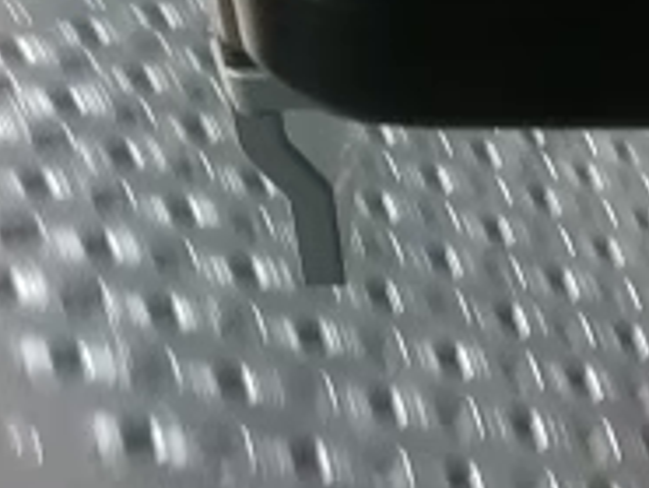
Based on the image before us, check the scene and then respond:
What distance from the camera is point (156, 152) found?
23.9 cm

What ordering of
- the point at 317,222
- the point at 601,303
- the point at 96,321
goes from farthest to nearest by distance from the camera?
the point at 601,303, the point at 96,321, the point at 317,222

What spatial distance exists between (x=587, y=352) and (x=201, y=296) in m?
0.082

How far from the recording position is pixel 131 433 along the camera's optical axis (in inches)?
7.30

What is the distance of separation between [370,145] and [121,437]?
0.104 m

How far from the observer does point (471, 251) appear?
0.239 metres

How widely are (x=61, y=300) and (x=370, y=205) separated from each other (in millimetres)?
73

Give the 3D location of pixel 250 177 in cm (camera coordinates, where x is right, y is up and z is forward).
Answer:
(-1.6, 1.5, 24.1)

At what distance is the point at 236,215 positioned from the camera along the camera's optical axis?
230 millimetres

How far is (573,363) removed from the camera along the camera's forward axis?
22.1cm

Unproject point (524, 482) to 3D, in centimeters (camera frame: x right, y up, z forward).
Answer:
(3.7, -4.4, 19.5)

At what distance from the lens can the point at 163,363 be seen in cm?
19.7

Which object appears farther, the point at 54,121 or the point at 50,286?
the point at 54,121

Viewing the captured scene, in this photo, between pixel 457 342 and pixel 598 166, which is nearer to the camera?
pixel 457 342

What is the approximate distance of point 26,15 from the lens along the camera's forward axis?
0.265m

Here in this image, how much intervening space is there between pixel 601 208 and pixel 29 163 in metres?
0.134

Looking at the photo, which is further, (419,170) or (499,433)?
(419,170)

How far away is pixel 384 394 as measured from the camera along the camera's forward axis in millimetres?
203

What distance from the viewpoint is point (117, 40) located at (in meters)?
0.266

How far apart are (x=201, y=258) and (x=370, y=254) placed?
0.036 meters

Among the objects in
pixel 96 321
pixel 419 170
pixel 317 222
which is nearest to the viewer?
pixel 317 222

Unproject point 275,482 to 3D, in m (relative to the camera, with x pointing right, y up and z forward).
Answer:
(-0.008, -0.040, 0.184)
